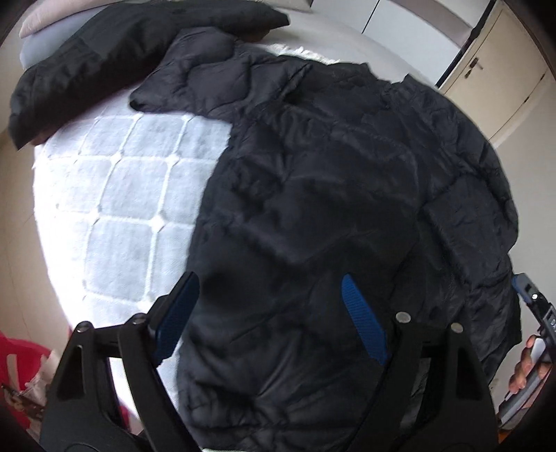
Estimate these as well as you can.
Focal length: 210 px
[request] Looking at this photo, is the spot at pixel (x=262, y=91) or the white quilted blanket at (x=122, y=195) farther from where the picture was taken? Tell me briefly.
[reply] Farther: the spot at pixel (x=262, y=91)
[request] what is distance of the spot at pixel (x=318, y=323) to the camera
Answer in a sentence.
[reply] The spot at pixel (x=318, y=323) sits about 13.2 centimetres away.
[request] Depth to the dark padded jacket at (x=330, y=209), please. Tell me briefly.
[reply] 16.9 centimetres, roughly.
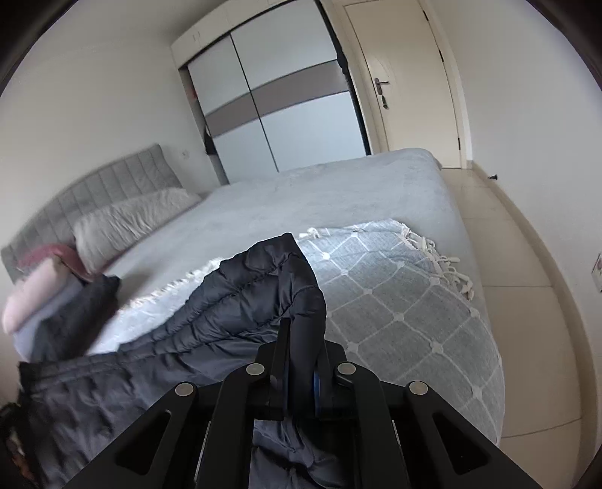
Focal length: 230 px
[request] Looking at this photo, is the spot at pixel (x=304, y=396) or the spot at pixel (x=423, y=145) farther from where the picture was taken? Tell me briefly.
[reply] Farther: the spot at pixel (x=423, y=145)
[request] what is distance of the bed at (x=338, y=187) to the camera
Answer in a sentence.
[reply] The bed at (x=338, y=187) sits about 79.8 centimetres away.
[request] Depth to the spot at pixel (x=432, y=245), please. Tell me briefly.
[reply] 36.1 centimetres, roughly.
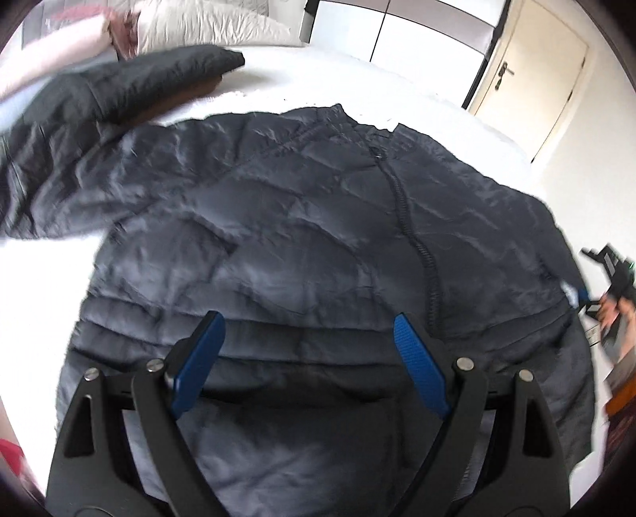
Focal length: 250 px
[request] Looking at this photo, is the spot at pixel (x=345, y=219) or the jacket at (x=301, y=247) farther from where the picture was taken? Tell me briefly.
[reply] Farther: the spot at pixel (x=345, y=219)
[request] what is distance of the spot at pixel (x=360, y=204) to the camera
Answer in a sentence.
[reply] The spot at pixel (x=360, y=204) sits about 22.6 centimetres away.
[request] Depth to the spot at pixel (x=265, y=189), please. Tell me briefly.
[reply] 21.2 centimetres, roughly.
